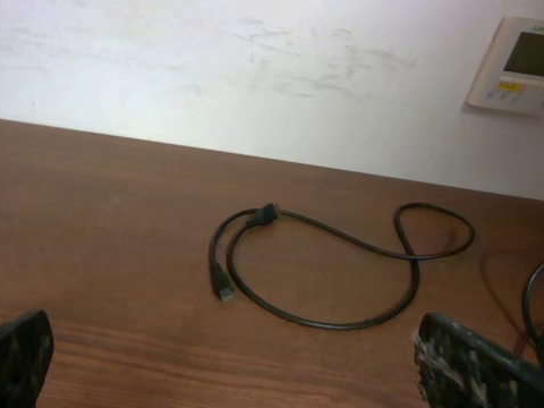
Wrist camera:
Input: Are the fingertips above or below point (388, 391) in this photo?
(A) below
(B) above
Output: B
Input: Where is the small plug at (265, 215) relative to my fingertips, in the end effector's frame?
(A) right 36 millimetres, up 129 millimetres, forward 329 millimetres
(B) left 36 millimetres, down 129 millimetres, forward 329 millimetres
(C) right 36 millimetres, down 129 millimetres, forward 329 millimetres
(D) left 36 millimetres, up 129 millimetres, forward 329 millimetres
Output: C
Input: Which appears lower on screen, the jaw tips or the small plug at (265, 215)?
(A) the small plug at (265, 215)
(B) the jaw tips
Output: B
